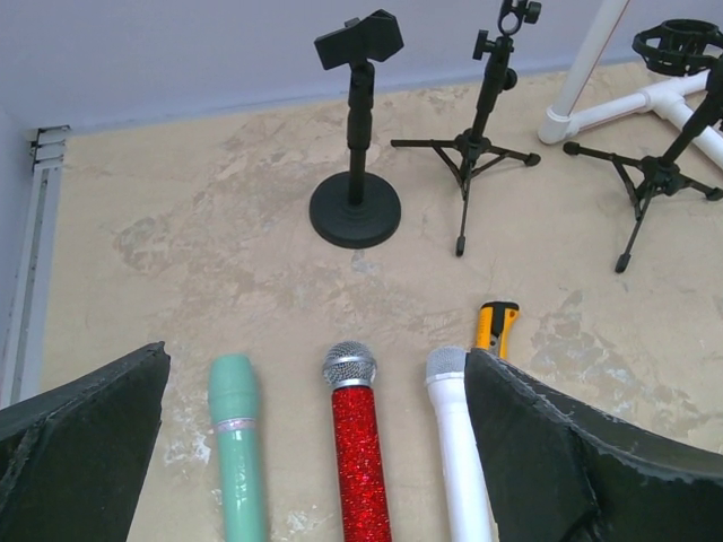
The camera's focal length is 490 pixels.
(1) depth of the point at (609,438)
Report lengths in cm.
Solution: approx. 8.1 cm
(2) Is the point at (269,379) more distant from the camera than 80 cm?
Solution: nope
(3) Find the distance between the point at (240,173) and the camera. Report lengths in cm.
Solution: approx. 61.6 cm
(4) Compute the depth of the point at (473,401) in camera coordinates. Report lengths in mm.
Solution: approx. 136 mm
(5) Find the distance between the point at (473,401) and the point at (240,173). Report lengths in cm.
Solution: approx. 54.0 cm
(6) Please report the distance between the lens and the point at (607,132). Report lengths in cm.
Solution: approx. 68.3 cm
